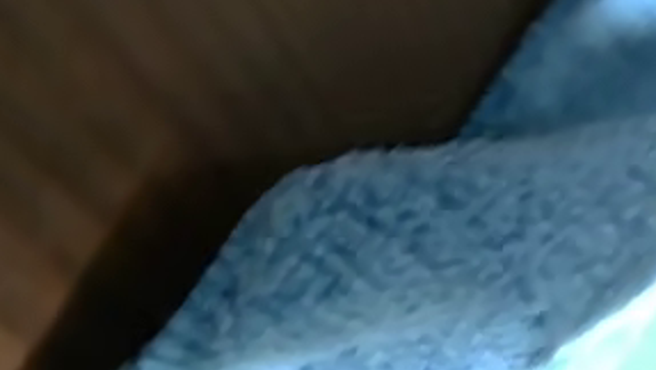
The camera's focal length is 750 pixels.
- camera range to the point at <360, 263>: 10 centimeters
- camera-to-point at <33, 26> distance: 8 centimeters
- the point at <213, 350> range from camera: 9 centimeters
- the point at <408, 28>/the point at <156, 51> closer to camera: the point at <156, 51>
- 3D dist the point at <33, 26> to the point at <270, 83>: 4 centimeters
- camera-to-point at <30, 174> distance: 8 centimeters
